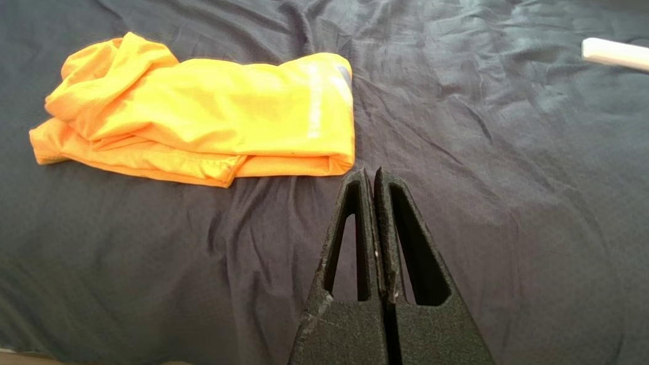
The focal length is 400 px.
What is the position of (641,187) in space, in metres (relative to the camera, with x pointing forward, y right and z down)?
(0.361, 0.300, 0.004)

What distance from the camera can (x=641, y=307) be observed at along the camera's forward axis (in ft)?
0.959

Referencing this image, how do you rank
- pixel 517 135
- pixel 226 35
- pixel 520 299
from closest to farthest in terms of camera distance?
pixel 520 299 < pixel 517 135 < pixel 226 35

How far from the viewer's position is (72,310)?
371mm

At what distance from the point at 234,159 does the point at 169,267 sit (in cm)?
11.3

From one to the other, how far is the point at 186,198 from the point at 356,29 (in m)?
0.386

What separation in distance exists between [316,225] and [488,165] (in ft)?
0.595

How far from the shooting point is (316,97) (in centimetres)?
38.8

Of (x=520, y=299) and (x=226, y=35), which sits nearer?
(x=520, y=299)

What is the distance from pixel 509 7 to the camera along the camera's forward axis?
2.333 feet

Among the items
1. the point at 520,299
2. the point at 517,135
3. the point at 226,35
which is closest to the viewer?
the point at 520,299

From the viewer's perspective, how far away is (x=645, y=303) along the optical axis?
0.962 ft

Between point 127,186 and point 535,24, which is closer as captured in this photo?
point 127,186

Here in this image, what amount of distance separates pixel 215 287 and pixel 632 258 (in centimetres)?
35.1

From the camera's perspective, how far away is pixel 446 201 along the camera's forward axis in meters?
0.352

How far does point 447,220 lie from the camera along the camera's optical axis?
339 millimetres

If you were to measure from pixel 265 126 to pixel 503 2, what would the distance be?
1.934ft

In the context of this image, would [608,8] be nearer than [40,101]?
No

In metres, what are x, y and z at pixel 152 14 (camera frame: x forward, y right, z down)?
(0.629, -0.268, -0.262)

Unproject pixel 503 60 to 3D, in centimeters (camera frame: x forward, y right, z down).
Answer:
(53.9, 24.6, -16.7)

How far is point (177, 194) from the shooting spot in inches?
14.69

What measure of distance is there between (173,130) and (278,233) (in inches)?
5.38

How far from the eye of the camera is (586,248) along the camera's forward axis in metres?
0.320
